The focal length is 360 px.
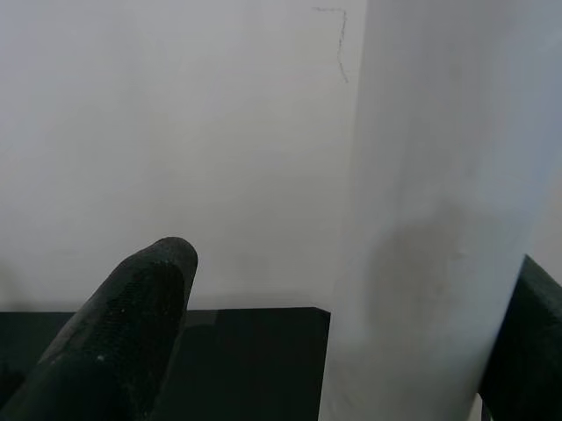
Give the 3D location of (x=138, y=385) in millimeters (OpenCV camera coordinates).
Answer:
(-25, 31, 62)

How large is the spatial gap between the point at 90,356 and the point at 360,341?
2.08 inches

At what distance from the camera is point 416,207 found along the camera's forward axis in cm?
7.1

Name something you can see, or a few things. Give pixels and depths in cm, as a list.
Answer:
- leg [421, 219]: 6.7 cm

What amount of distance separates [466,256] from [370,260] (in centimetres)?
2.0

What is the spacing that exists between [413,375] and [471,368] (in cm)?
1.1

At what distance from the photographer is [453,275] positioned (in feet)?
0.203

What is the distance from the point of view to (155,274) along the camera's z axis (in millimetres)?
75

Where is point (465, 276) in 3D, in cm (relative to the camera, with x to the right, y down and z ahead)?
(3.1, 1.2, 6.1)

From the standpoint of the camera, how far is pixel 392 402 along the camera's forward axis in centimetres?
7.2

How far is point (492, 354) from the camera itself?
66 mm

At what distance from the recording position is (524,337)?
0.202ft

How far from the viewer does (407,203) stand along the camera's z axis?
0.244 feet

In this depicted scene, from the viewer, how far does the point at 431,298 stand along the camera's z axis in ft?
0.212
